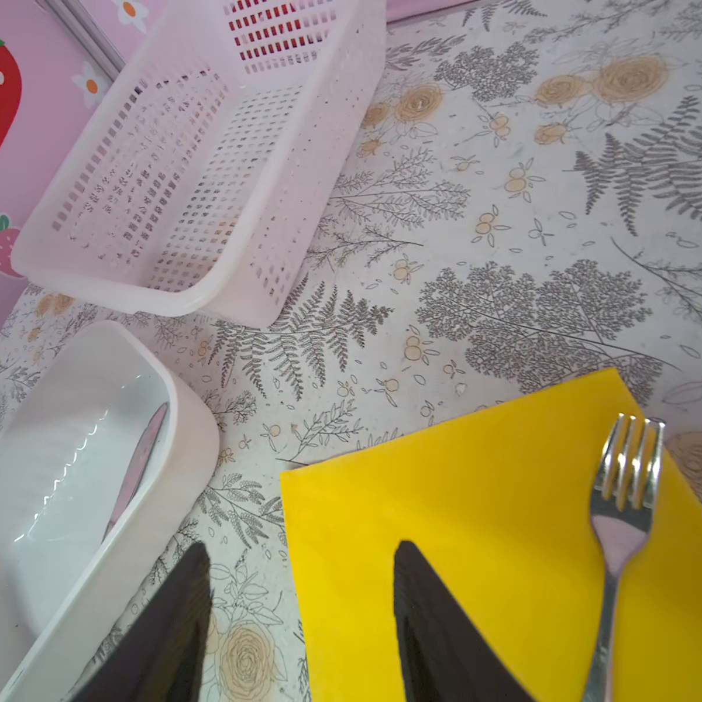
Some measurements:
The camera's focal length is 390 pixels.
1. If this photo were cut into a left photo and a right photo, which one, left or right, would the fork at pixel (621,516) mostly fit into? Format: JSON
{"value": "right"}
2. Would the yellow napkin at pixel (475,516) have to move leftward in the picture to reach its centre? Format: JSON
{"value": "yes"}
